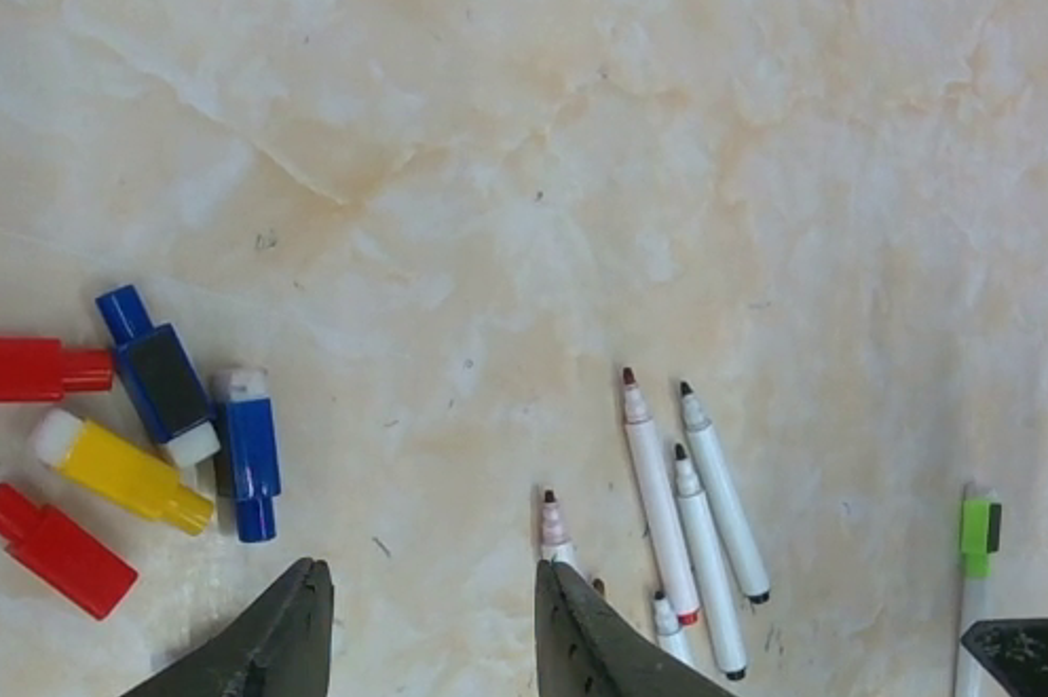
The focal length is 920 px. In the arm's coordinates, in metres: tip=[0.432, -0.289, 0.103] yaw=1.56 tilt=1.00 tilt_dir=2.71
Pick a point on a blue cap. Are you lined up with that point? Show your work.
Blue cap: at (121, 303)
Spot straight below the gripper: (255, 550)
Offset right in the image ≈ -0.033 m
Offset up in the image ≈ 0.055 m
Image right, in the arm's axes = (cos(yaw), sin(yaw)) = (cos(1.56), sin(1.56)) = (0.011, 1.000)
Image up, in the arm's axes = (-sin(yaw), cos(yaw)) = (-1.000, 0.011)
Move = offset right × image right + offset up × image up = -0.033 × (0.011, 1.000) + 0.055 × (-1.000, 0.011) = (-0.055, -0.032) m
New position = tip + move = (0.432, -0.289) + (-0.055, -0.032) = (0.377, -0.321) m
Length of the move = √((-0.055)² + (-0.032)²) = 0.064 m
Lined up (within 0.02 m)? 0.064 ≥ 0.02, so no
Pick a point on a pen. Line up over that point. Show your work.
Pen: at (643, 434)
Spot straight below the gripper: (255, 550)
Offset right in the image ≈ 0.128 m
Offset up in the image ≈ 0.030 m
Image right, in the arm's axes = (cos(yaw), sin(yaw)) = (cos(1.56), sin(1.56)) = (0.011, 1.000)
Image up, in the arm's axes = (-sin(yaw), cos(yaw)) = (-1.000, 0.011)
Move = offset right × image right + offset up × image up = 0.128 × (0.011, 1.000) + 0.030 × (-1.000, 0.011) = (-0.029, 0.128) m
New position = tip + move = (0.432, -0.289) + (-0.029, 0.128) = (0.403, -0.161) m
Length of the move = √((-0.029)² + 0.128²) = 0.131 m
Lined up before the move (within 0.02 m)? 0.131 ≥ 0.02, so no
